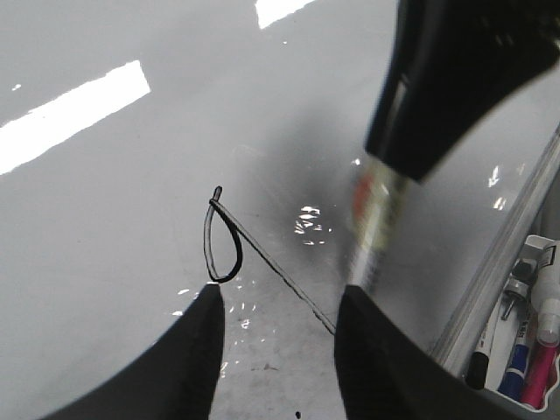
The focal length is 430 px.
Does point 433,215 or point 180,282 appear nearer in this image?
point 180,282

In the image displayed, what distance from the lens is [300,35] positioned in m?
0.31

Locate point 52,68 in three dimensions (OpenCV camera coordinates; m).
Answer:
(-0.111, -0.060, 0.212)

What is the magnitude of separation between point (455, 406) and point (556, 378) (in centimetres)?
41.0

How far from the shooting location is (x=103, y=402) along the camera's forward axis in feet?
0.21

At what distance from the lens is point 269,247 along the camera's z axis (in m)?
0.23

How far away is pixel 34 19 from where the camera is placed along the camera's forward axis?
216mm

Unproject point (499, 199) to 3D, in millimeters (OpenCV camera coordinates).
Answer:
(172, 6, 341)

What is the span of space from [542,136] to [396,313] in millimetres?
267

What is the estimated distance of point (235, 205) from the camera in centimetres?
23.1

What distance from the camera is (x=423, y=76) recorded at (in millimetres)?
157

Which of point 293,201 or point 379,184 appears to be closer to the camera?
point 379,184

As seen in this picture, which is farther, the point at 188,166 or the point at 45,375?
the point at 188,166

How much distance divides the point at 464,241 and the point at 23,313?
0.27 m

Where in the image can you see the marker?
[371, 222]

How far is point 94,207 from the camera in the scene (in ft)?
0.65

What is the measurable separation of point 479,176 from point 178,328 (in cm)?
31.4

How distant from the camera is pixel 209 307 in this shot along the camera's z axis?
0.311ft
